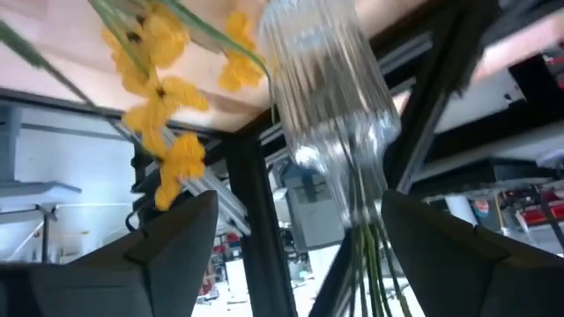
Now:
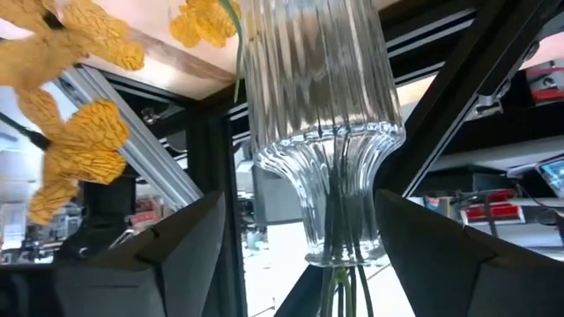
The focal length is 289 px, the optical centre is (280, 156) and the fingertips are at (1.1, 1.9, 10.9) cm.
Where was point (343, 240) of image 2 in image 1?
[364, 207]
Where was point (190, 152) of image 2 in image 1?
[232, 176]
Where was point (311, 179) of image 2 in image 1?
[334, 162]
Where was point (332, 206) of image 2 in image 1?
[353, 181]
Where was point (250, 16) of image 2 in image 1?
[273, 56]
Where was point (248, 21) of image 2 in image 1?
[272, 60]
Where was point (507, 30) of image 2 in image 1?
[455, 46]
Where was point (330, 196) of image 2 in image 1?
[351, 173]
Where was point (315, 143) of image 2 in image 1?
[332, 132]
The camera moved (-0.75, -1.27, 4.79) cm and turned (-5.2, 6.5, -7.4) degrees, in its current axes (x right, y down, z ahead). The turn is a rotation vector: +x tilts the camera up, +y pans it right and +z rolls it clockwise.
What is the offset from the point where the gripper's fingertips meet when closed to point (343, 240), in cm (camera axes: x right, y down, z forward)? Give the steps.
Match in image 1: (364, 207)
Lens distortion: small
Without the rotation = (364, 207) rotated by (5.2, -6.5, 7.4) degrees = (323, 187)
Disparity in y = 187 - 240 = -53 px
Pixels from centre = 187 - 156 = 31 px
Depth = (focal length * move down - pixels from centre * move ahead) / disparity = (289 * (-1.27) - 31 * 4.79) / (-53) = (-367.03 - 148.49) / (-53) = -515.52 / (-53) = 9.7 cm
Right of the camera = (x - centre x) * depth / focal length = (343 - 280) * 9.7 / 289 = 2.1 cm
Down from the camera = (y - centre y) * depth / focal length = (240 - 156) * 9.7 / 289 = 2.8 cm
From the fingertips = (right, down, depth) - fingertips = (2.1, 2.8, 9.7) - (1.1, 1.9, 10.9) = (1.0, 0.9, -1.2) cm
Between the fingers? yes
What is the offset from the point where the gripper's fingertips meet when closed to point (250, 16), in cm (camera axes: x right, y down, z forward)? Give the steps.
Match in image 1: (273, 56)
Lens distortion: small
Without the rotation = (273, 56) rotated by (5.2, -6.5, 7.4) degrees = (254, 23)
Disparity in y = 23 - 16 = 7 px, too small to triangulate
Estimated depth ~ 11.5 cm
Right of the camera = (x - centre x) * depth / focal length = (250 - 280) * 11.5 / 289 = -1.2 cm
Down from the camera = (y - centre y) * depth / focal length = (16 - 156) * 11.5 / 289 = -5.6 cm
From the fingertips = (right, down, depth) - fingertips = (-1.2, -5.6, 11.5) - (1.1, 1.9, 10.9) = (-2.3, -7.5, 0.6) cm
Between the fingers? no
